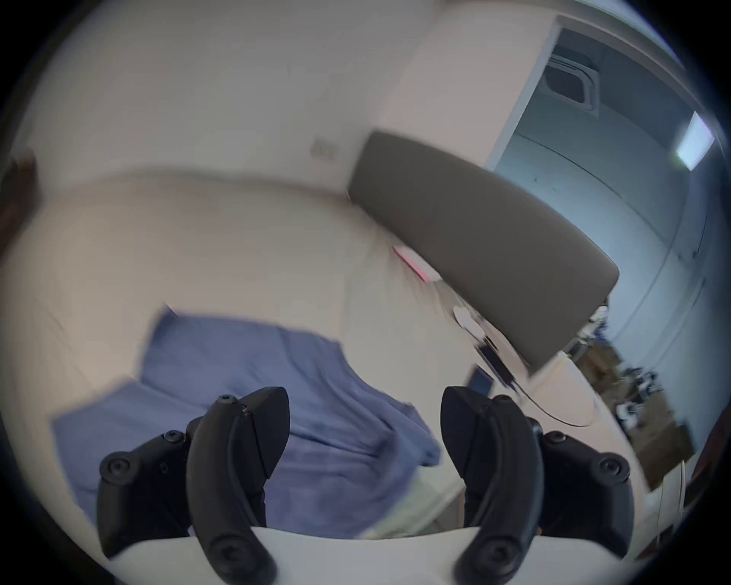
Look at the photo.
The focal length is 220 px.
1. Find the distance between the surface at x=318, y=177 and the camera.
The surface at x=318, y=177 lies at roughly 120.4cm from the camera.
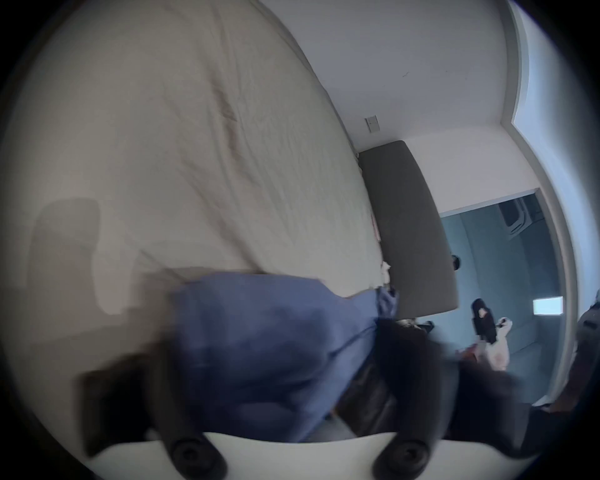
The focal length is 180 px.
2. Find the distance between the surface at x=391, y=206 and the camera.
The surface at x=391, y=206 lies at roughly 121.3cm from the camera.
